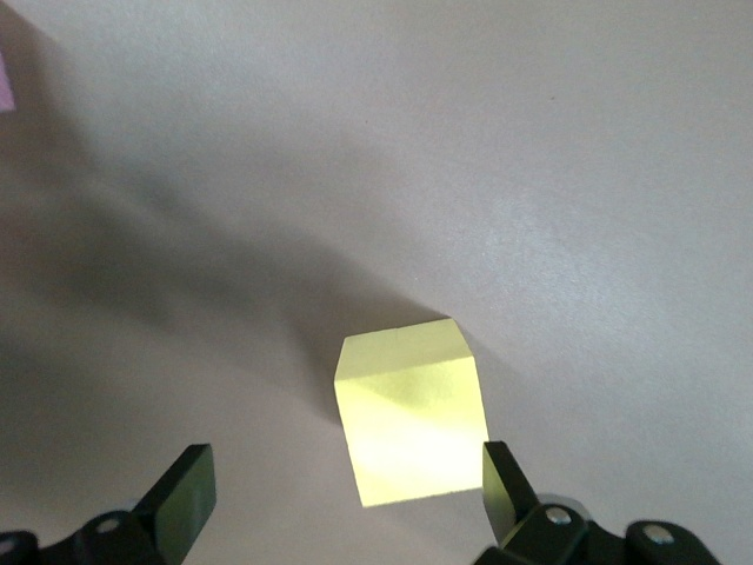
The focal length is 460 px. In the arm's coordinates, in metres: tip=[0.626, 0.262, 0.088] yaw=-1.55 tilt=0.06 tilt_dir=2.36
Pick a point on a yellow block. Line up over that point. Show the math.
Yellow block: pixel (411, 424)
Where the gripper would land: (355, 413)
Offset right in the image ≈ 0.024 m
Offset up in the image ≈ -0.004 m
Image right, in the arm's axes = (cos(yaw), sin(yaw)) = (cos(-1.55), sin(-1.55)) = (0.021, -1.000)
Image up, in the arm's axes = (-sin(yaw), cos(yaw)) = (1.000, 0.021)
Move = offset right × image right + offset up × image up = 0.024 × (0.021, -1.000) + (-0.004) × (1.000, 0.021) = (-0.003, -0.024) m
New position = tip + move = (0.626, 0.262) + (-0.003, -0.024) = (0.623, 0.238) m
Length of the move = √((-0.003)² + (-0.024)²) = 0.024 m
Already lined up (within 0.02 m)? 0.024 ≥ 0.02, so no
